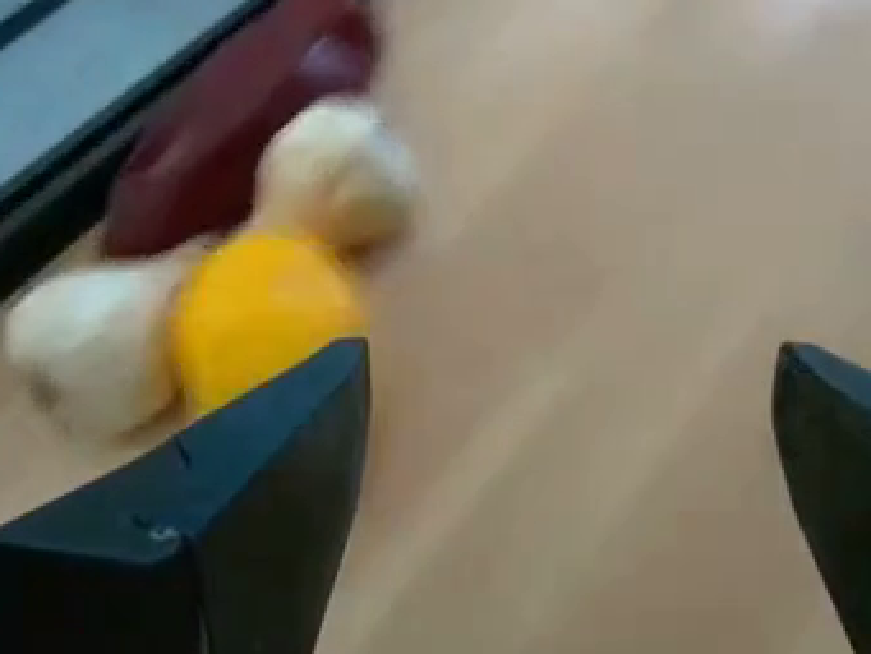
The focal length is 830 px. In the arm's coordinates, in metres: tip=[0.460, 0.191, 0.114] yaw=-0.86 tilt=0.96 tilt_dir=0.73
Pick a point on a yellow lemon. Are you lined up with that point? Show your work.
Yellow lemon: pixel (264, 307)
Going straight down, the gripper lands at: (537, 597)
Gap right in the image ≈ -0.067 m
Gap up in the image ≈ 0.057 m
Image right, in the arm's axes = (cos(yaw), sin(yaw)) = (cos(-0.86), sin(-0.86)) = (0.652, -0.758)
Image up, in the arm's axes = (-sin(yaw), cos(yaw)) = (0.758, 0.652)
Move = gap right * image right + gap up * image up = -0.067 * (0.652, -0.758) + 0.057 * (0.758, 0.652) = (0.000, 0.088) m
Goal = tip + move = (0.460, 0.191) + (0.000, 0.088) = (0.460, 0.279) m
Length of the move = sqrt(0.000^2 + 0.088^2) = 0.088 m
Lined up (within 0.02 m)? 0.088 >= 0.02, so no
